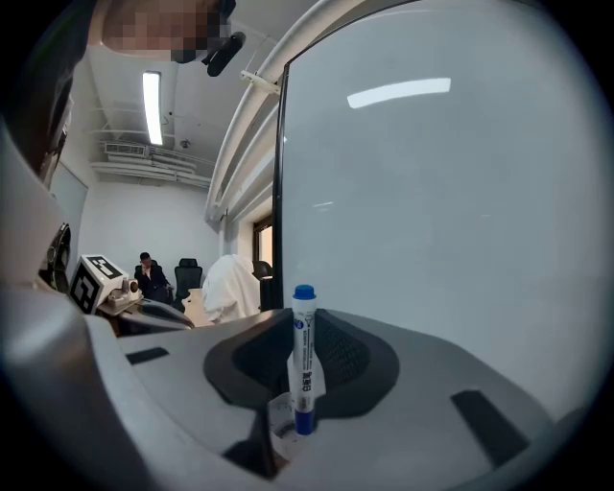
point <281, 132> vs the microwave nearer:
Microwave not visible.
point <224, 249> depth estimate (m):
2.67
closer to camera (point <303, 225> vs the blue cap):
blue cap
